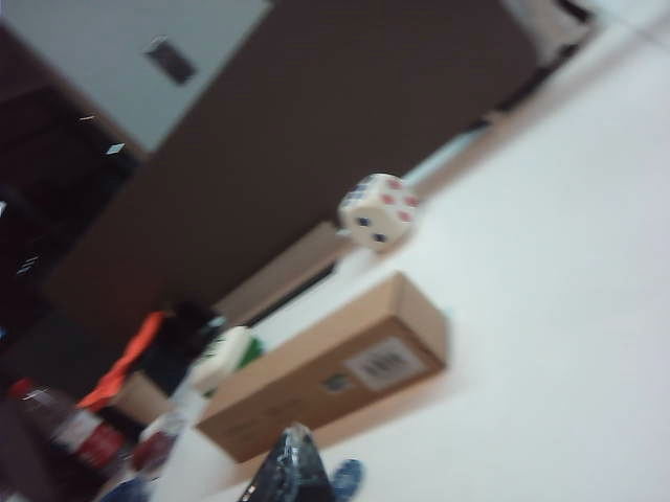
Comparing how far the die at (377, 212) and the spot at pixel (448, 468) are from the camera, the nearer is the spot at pixel (448, 468).
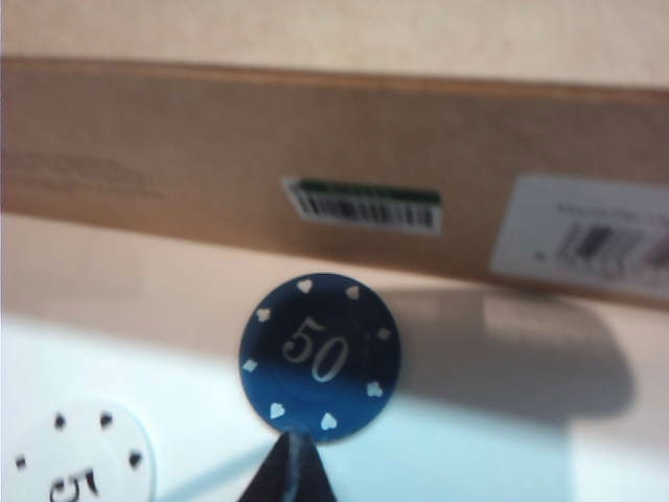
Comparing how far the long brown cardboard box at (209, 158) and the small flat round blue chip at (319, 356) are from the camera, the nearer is the long brown cardboard box.
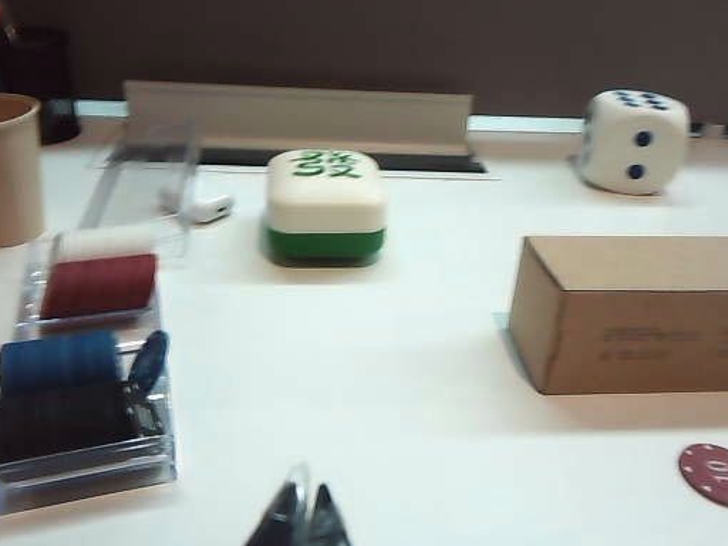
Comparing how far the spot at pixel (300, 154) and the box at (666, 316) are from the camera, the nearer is the box at (666, 316).
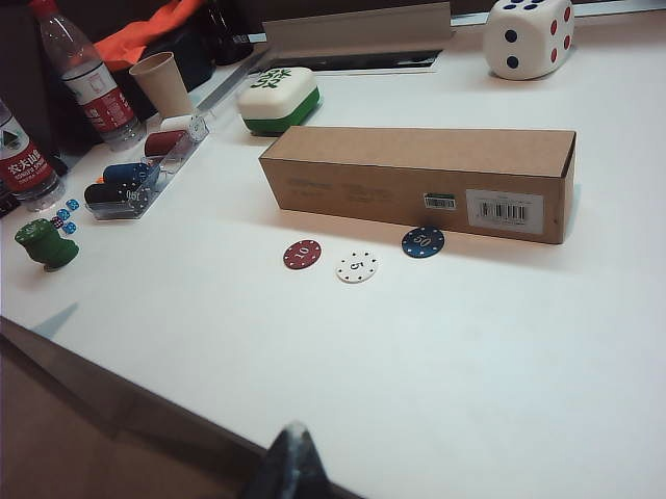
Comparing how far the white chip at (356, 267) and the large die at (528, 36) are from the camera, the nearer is the white chip.
